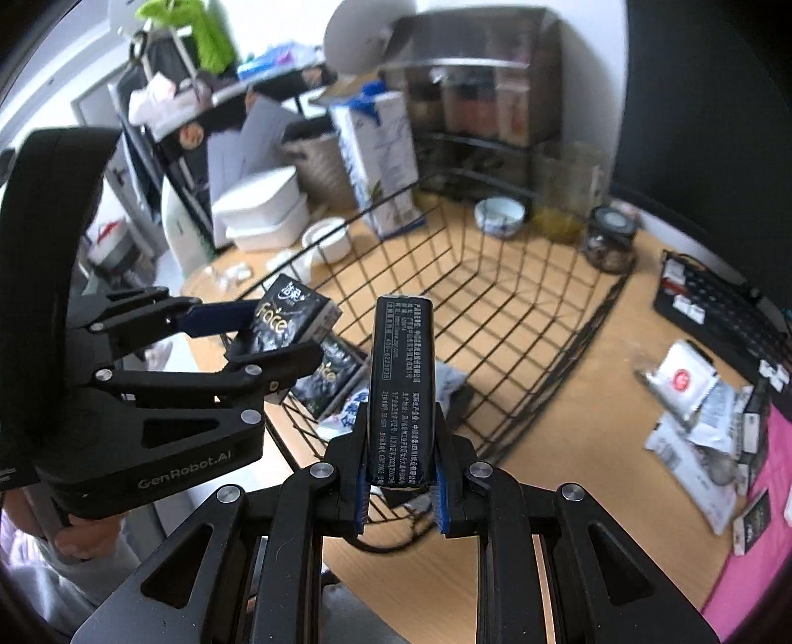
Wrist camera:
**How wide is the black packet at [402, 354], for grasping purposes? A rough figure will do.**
Around 2 centimeters, I'd say.

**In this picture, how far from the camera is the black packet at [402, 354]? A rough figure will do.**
Roughly 10 centimeters.

